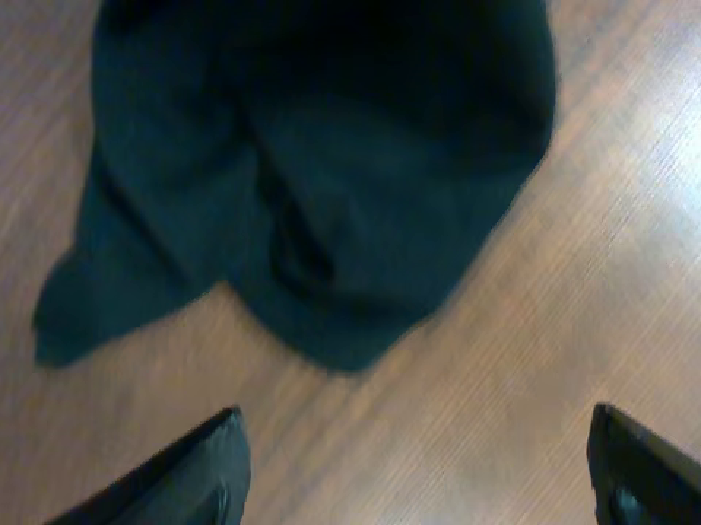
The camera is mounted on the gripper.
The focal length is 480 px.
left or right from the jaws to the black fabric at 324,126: left
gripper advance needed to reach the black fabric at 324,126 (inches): 4
